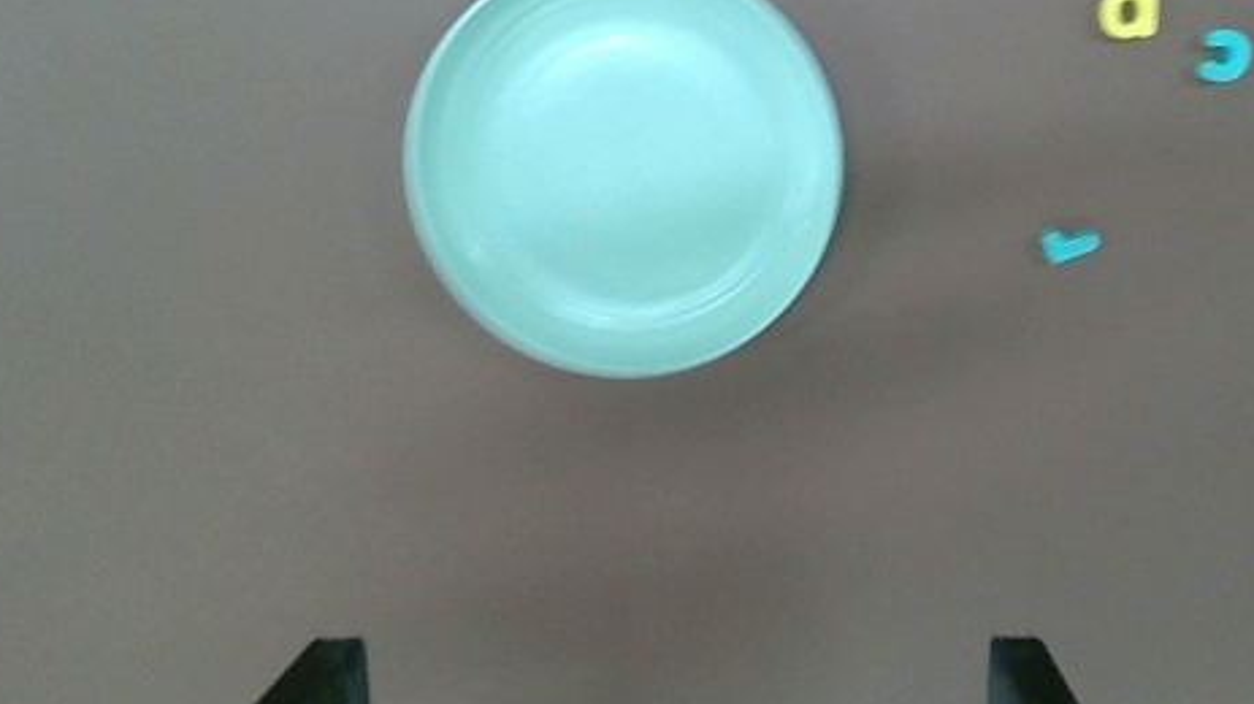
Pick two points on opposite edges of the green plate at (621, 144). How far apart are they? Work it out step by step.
Actual size ≈ 19.8 cm
Edge pixels: (404, 162), (840, 162)
Size in the image = 840 − 404 = 436 px
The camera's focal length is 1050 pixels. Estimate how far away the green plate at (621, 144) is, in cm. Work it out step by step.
Distance = focal length × actual size / size in the image = 1050 × 19.8 / 436 = 47.7 cm
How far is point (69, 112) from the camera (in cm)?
49.2
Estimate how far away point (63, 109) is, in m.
0.49
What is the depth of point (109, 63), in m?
0.49
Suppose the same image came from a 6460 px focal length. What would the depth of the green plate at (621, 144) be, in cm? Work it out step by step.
Distance = focal length × actual size / size in the image = 6460 × 19.8 / 436 = 293.4 cm
